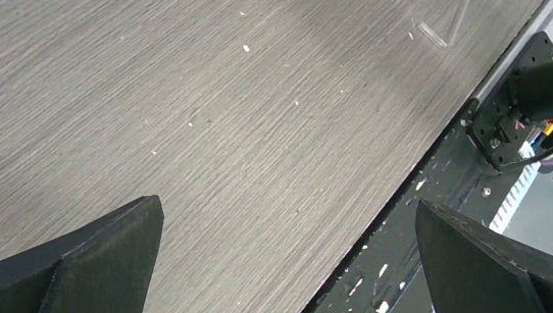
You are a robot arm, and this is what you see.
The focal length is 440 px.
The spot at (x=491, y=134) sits 47 cm from the camera.
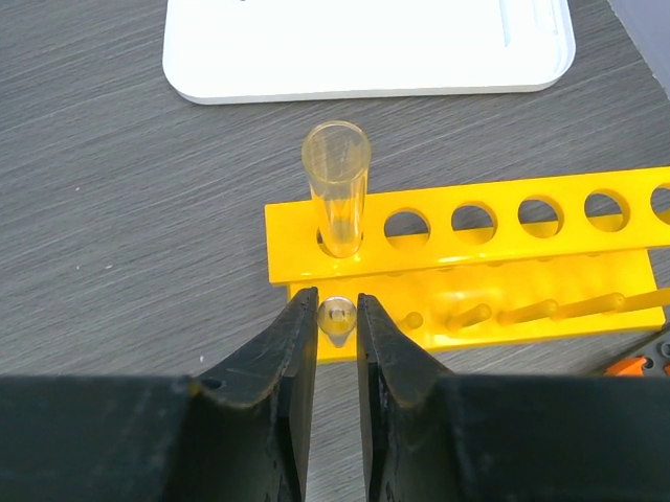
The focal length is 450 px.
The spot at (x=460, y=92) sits 33 cm from the camera.
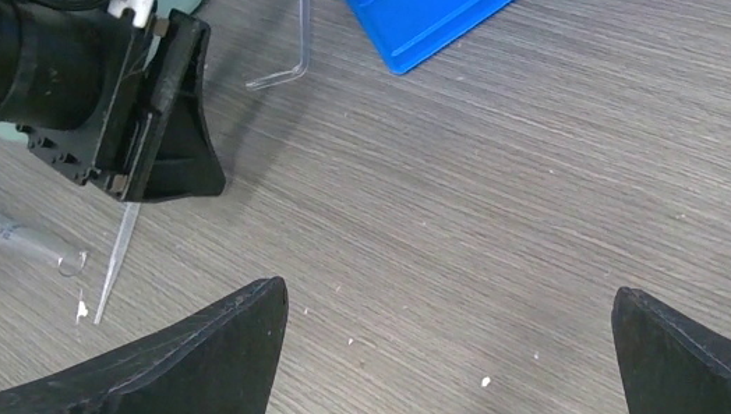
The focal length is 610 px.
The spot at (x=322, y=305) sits 36 cm from the camera.
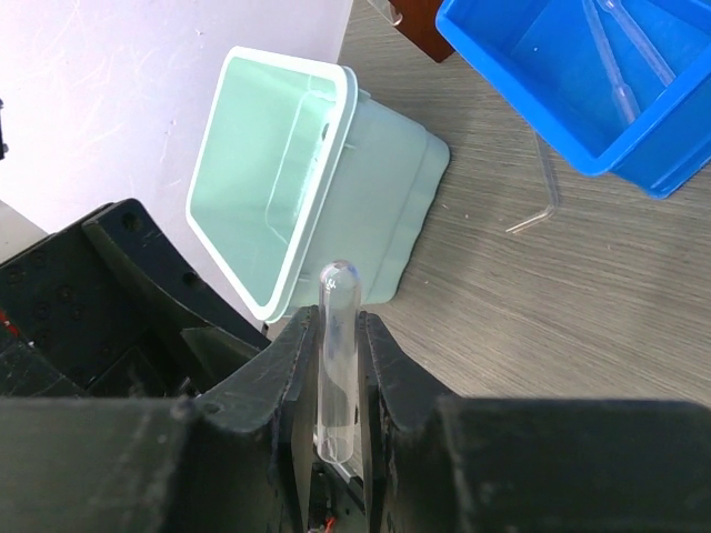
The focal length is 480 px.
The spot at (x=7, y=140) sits 53 cm from the camera.
